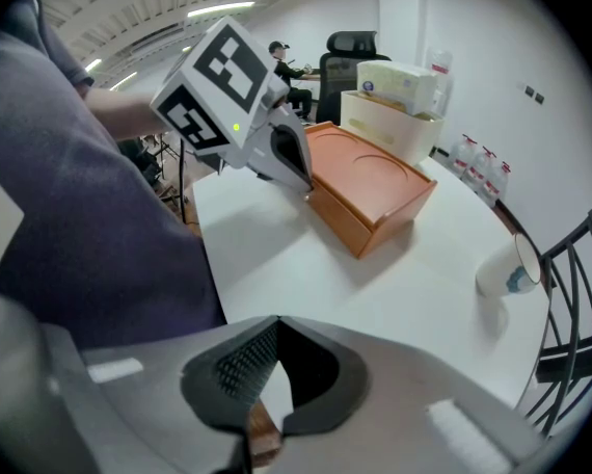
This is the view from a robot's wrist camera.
What's the camera's distance to the spot at pixel (389,283)? The z-distance from the camera to the spot at pixel (389,283) is 175 mm.
the spot at pixel (347,271) further than 130 mm from cam
Write 1 for yes and 0 for no. 1
What distance is the spot at pixel (334,283) from the camera at? The camera sees the spot at pixel (334,283) at a depth of 184 mm.
How far from the camera would you say the spot at pixel (346,208) is? The distance between the lens and the spot at pixel (346,208) is 169 mm.
How far off is the spot at pixel (346,208) from the spot at pixel (351,296)? As the crow flies, the spot at pixel (351,296) to the spot at pixel (346,208) is 102 mm.
Judging from the image, how far is the spot at pixel (347,271) from the spot at pixel (335,149)? The actual distance between the spot at pixel (347,271) and the spot at pixel (335,149) is close to 181 mm.
Camera distance of the spot at pixel (351,296)? From the lens, the spot at pixel (351,296) is about 173 mm away.
